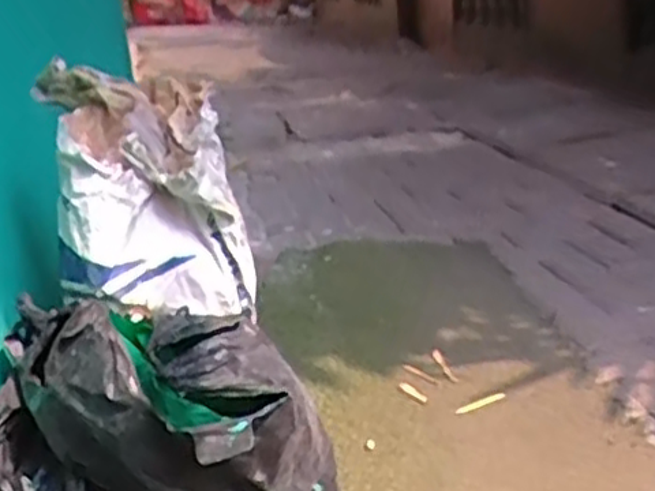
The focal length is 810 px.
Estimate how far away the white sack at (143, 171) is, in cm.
96.7
